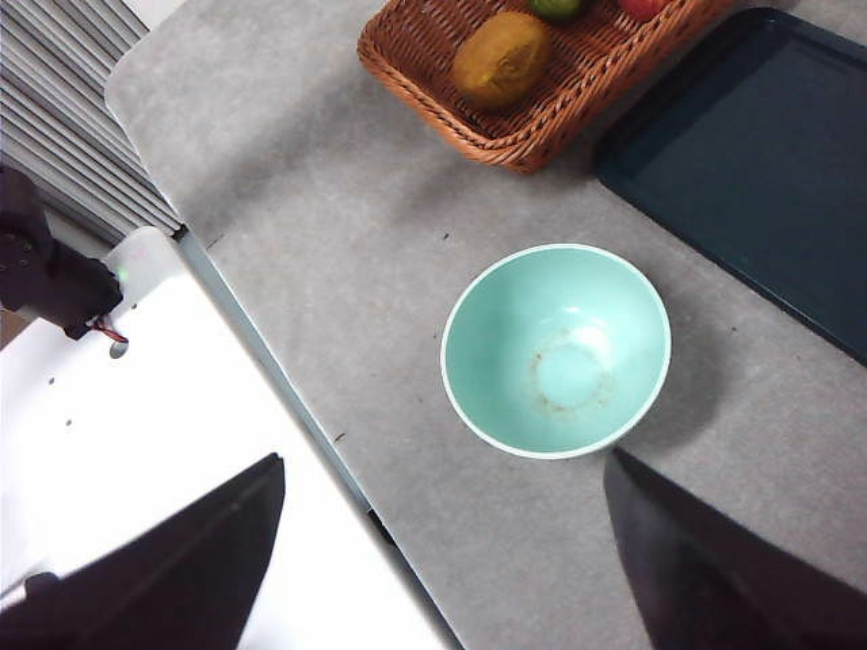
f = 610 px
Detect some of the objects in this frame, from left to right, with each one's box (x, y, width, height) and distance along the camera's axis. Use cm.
brown wicker basket: [358, 0, 376, 173]; 48.0 cm
mint green bowl: [440, 244, 231, 215]; 37.4 cm
brown potato: [452, 12, 99, 96]; 42.0 cm
black tray: [597, 9, 270, 355]; 37.7 cm

